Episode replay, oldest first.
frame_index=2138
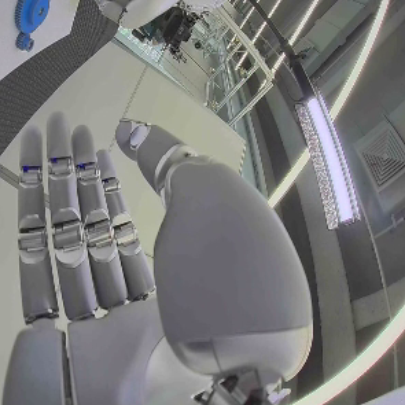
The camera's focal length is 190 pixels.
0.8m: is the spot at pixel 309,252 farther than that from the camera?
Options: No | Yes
Yes
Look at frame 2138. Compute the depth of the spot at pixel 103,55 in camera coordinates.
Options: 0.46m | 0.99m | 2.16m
0.99m
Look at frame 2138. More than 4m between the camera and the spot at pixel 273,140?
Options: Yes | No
No
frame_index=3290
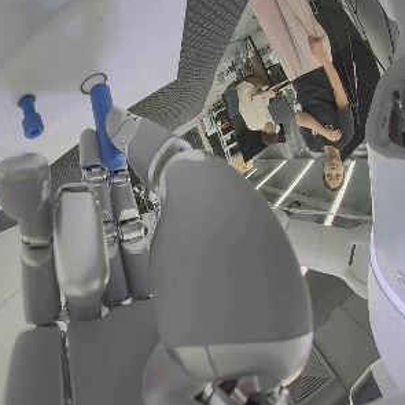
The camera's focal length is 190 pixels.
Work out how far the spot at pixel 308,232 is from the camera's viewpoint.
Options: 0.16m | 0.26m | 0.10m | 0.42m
0.42m
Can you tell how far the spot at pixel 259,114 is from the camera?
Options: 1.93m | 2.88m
1.93m
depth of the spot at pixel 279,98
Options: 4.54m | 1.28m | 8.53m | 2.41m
2.41m
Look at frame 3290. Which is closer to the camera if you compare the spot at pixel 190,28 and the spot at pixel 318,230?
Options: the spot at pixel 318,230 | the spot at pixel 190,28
the spot at pixel 190,28
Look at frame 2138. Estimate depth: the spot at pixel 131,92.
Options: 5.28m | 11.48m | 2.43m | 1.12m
1.12m
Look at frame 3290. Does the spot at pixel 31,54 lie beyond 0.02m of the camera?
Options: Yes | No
Yes
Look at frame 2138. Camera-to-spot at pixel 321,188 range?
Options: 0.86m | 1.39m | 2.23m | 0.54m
0.54m
